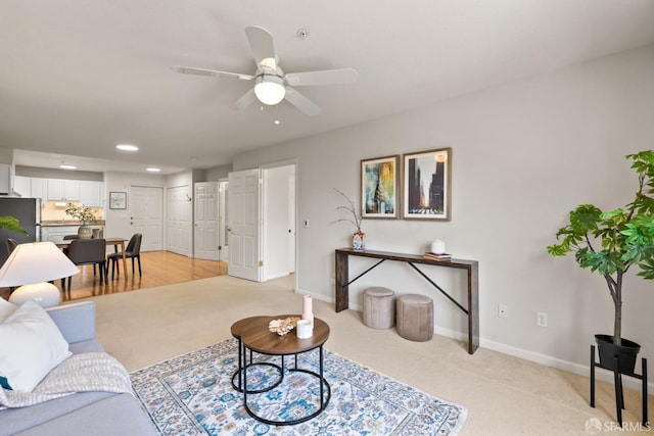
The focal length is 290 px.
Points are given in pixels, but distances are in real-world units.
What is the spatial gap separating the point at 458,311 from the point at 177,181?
8.29 metres

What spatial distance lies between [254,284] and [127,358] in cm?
261

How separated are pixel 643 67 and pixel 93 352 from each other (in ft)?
13.1

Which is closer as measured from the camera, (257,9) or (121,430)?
(121,430)

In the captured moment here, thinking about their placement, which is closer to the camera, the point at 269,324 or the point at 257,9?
the point at 257,9

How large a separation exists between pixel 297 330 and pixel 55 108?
353 centimetres

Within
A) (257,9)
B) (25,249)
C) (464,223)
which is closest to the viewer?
(257,9)

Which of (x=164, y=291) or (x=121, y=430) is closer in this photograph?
(x=121, y=430)

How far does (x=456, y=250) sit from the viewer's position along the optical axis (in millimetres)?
2914

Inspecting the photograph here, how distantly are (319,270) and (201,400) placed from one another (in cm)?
246

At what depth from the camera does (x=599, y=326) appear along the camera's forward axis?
2.21m

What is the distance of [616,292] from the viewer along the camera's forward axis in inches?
70.9

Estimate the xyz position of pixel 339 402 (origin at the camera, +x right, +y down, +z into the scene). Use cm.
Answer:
(8, 121, 191)

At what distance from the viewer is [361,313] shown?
361 centimetres

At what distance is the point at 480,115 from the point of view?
2.74 metres

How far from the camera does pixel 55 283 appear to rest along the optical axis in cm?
498

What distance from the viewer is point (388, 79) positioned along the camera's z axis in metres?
2.50

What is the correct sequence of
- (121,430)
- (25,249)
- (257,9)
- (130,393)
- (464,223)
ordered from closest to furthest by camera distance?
1. (121,430)
2. (130,393)
3. (257,9)
4. (25,249)
5. (464,223)

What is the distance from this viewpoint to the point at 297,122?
12.0ft

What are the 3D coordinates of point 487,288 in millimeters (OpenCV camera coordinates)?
(1494, 654, 2719)

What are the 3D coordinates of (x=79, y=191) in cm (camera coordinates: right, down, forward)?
(-656, -70, 775)

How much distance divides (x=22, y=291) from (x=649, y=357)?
14.7ft

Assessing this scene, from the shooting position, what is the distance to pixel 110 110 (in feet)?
10.6
